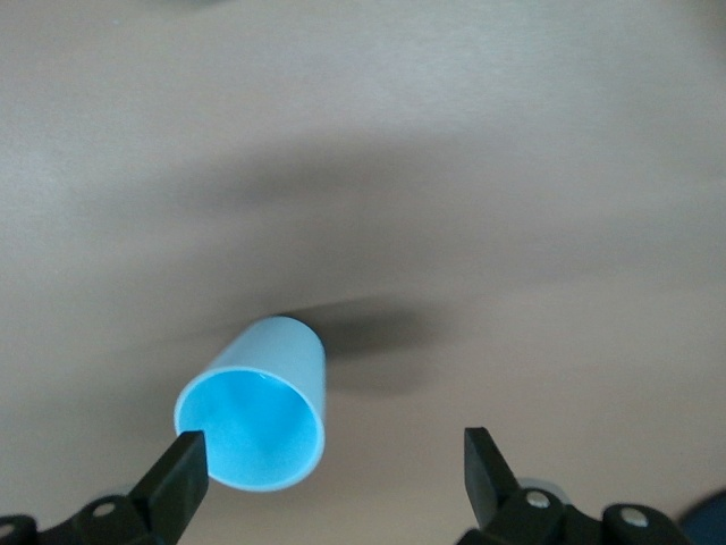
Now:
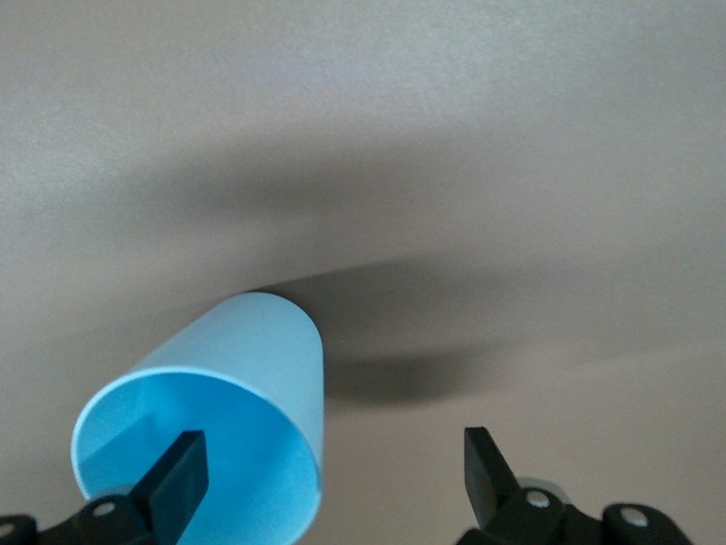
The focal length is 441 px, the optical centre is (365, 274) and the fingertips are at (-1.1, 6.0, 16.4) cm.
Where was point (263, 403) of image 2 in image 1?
[284, 392]
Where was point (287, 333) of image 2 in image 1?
[301, 345]
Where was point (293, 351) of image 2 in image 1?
[307, 357]
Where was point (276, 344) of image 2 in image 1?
[296, 353]
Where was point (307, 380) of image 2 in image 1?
[316, 376]
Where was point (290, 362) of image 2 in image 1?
[306, 365]
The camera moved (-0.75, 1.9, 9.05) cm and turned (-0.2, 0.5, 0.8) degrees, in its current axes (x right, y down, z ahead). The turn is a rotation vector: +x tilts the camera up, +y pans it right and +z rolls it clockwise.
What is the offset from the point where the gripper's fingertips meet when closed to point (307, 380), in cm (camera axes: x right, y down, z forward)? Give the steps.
In image 1: (316, 376)
Lens distortion: small
Corrected for the turn = (316, 376) rotated by (0.2, -0.5, -0.8) degrees = (314, 375)
Disparity in x = 314 - 307 = 7 px, too small to triangulate
Depth ≈ 15.4 cm
Right of the camera = (x - centre x) × depth / focal length = (307 - 365) × 15.4 / 441 = -2.0 cm
Down from the camera = (y - centre y) × depth / focal length = (380 - 274) × 15.4 / 441 = 3.7 cm
From the fingertips = (right, down, depth) - fingertips = (-2.0, 3.7, 15.4) - (-1.1, 6.0, 16.4) = (-0.9, -2.3, -1.0) cm
Between the fingers? no
